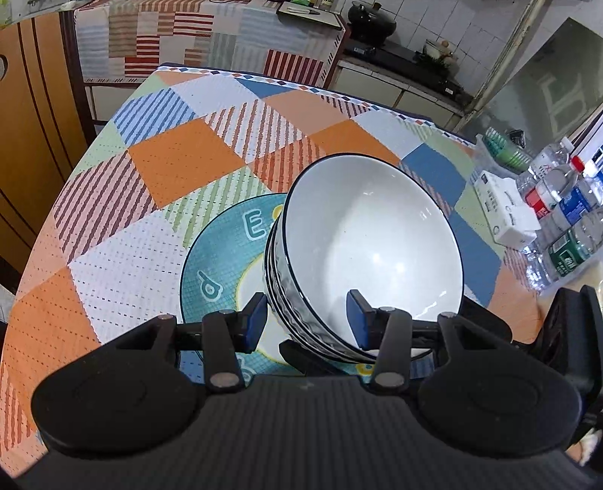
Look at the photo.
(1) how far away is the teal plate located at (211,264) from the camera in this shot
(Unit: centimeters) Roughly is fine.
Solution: 22 centimeters
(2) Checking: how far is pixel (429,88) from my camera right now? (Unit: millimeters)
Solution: 1195 millimeters
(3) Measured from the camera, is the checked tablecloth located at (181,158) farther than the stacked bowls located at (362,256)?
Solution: yes
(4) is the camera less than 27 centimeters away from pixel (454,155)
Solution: no
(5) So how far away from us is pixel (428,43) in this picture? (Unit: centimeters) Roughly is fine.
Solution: 115 centimeters
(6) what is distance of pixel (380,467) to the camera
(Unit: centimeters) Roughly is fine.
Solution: 3 centimeters
